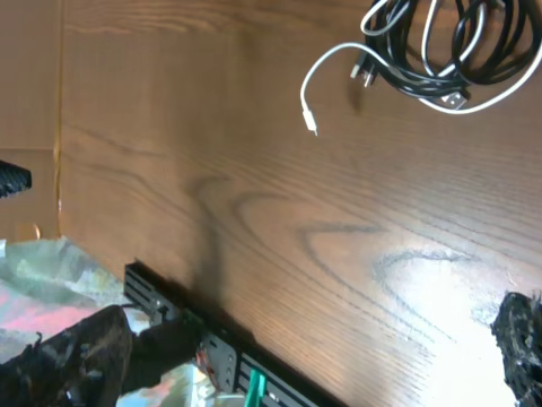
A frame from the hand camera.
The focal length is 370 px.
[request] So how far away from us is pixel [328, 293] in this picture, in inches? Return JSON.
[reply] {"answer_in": 15.4}
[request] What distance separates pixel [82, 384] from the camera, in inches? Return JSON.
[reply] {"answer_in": 3.3}
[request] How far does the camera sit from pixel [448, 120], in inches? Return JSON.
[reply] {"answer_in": 11.5}
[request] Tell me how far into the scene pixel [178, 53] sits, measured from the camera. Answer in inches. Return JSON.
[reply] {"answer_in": 21.0}
